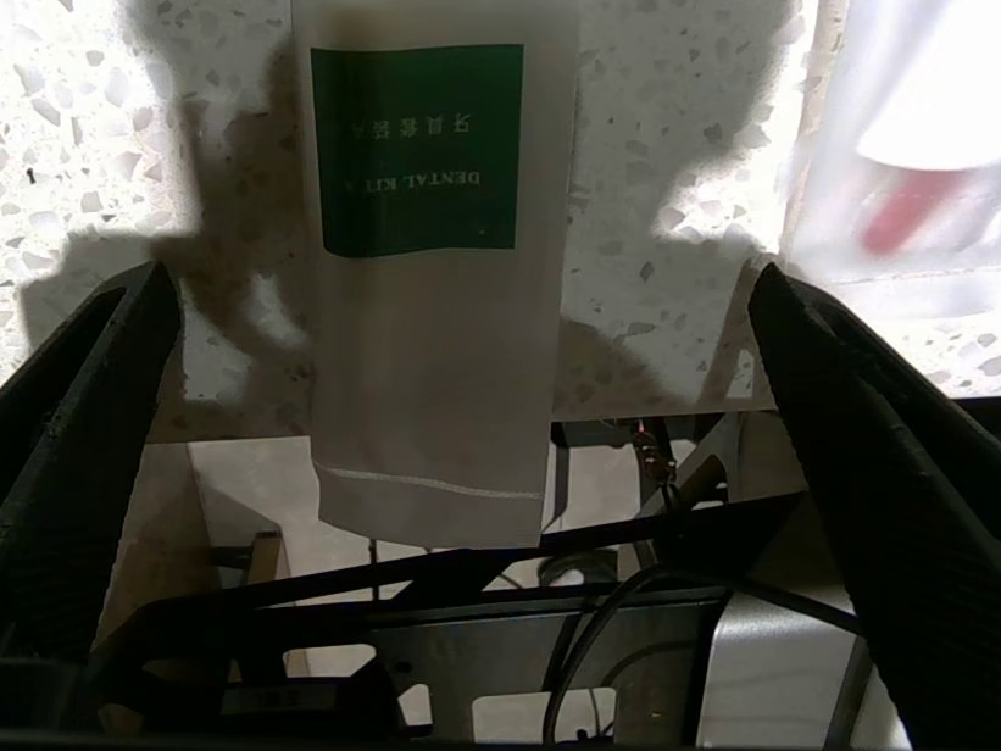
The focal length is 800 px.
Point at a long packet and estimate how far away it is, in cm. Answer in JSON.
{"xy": [423, 254], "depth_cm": 11.5}
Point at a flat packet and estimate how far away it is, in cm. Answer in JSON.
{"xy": [999, 94], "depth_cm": 10.9}
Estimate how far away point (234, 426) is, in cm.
14.4
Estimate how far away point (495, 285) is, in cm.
11.9
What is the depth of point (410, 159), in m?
0.106
